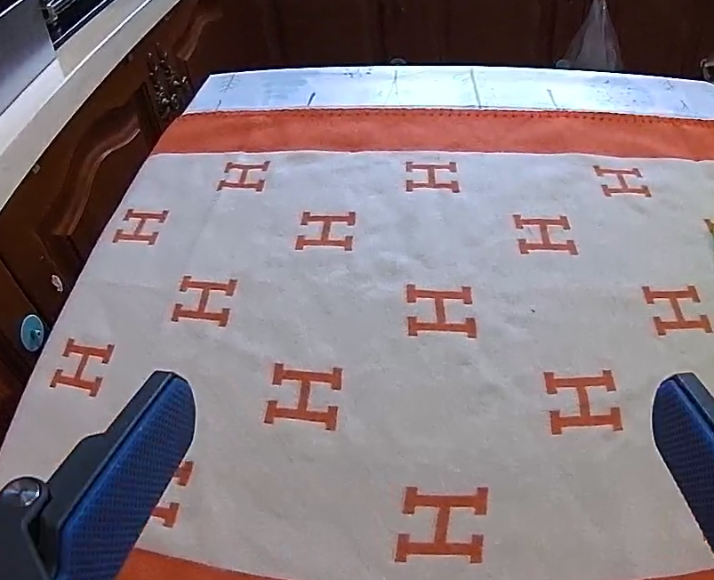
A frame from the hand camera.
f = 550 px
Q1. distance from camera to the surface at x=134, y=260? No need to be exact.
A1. The surface at x=134, y=260 sits about 17 inches away.

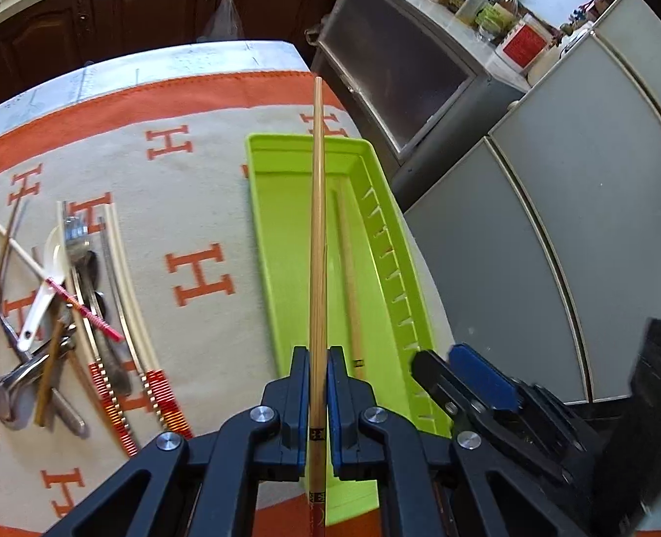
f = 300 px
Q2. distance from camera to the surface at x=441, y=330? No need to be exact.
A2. The surface at x=441, y=330 sits about 11 inches away.

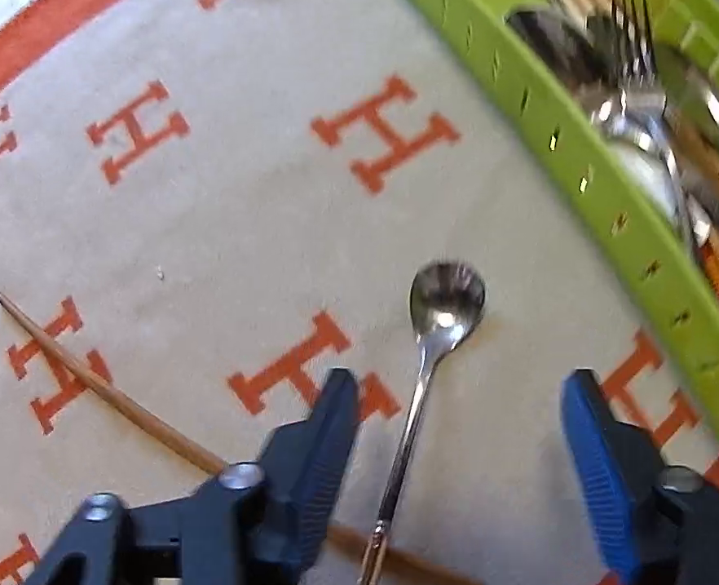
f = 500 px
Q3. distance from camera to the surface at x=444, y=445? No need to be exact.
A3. The surface at x=444, y=445 sits about 7 inches away.

